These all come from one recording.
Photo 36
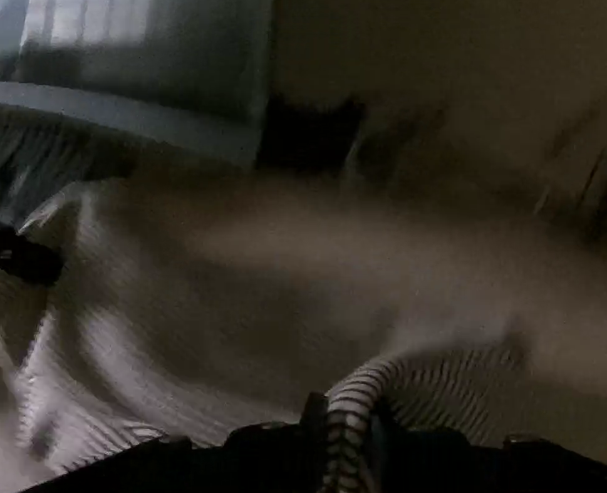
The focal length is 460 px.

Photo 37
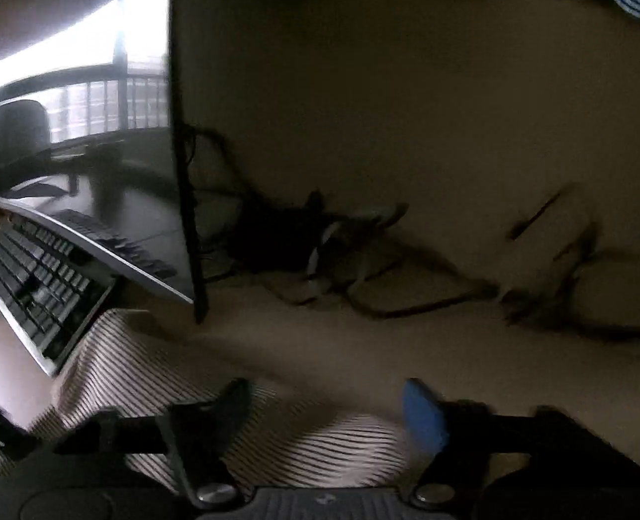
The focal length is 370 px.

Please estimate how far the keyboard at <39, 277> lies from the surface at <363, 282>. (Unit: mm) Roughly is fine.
352
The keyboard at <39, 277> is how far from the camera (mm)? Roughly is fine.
337
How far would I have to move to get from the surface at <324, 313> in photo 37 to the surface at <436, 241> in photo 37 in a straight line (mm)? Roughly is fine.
116
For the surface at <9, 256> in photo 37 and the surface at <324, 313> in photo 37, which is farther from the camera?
surface at <9, 256> in photo 37
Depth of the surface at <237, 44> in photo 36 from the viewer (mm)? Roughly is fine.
251
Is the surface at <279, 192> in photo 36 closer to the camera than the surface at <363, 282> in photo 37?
Nope.
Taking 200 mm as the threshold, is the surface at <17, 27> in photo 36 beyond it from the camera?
Yep.
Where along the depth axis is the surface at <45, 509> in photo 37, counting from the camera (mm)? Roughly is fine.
39
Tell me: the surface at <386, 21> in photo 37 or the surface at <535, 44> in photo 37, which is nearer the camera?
surface at <535, 44> in photo 37
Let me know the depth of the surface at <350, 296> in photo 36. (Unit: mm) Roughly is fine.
307
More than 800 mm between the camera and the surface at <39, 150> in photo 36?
Nope.
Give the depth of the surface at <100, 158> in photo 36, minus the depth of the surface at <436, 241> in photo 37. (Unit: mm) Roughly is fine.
60
